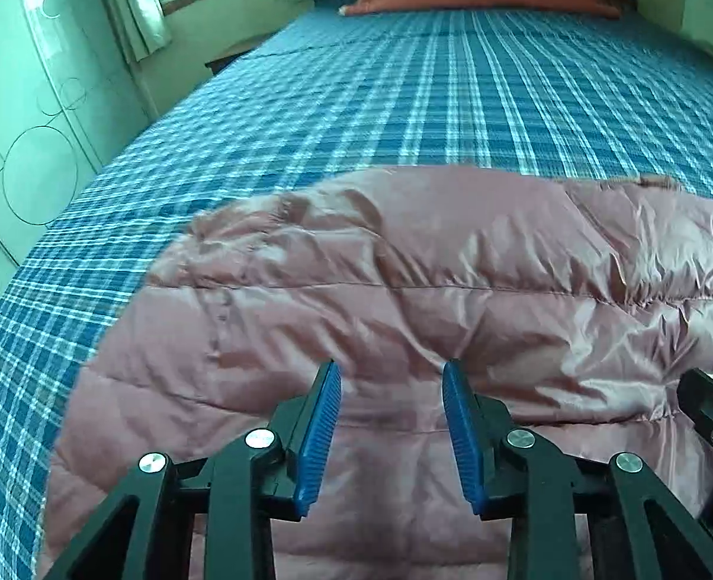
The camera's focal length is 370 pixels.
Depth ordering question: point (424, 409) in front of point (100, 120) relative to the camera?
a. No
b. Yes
b
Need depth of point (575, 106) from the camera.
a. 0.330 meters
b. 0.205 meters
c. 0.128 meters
a
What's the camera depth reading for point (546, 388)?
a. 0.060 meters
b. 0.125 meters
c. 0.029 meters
b
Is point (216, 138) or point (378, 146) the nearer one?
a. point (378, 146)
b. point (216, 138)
a
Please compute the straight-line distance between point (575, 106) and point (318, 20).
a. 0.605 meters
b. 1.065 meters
b
